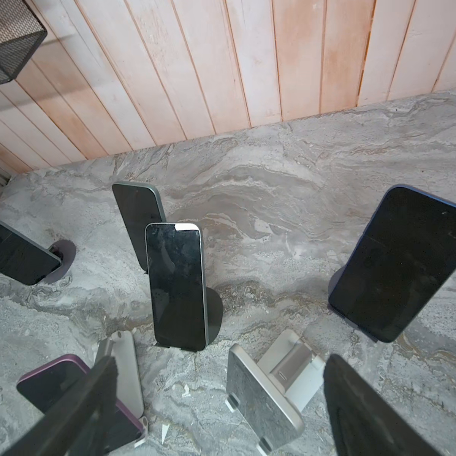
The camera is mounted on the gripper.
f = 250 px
**Question:** Along the tool's pointing axis, how far past the tip is the phone at (x=423, y=233)? [centimetres]
**Answer:** 12.4 cm

**Question:** Operator check: the phone at (x=423, y=233) left or right of TCP?
**Answer:** right

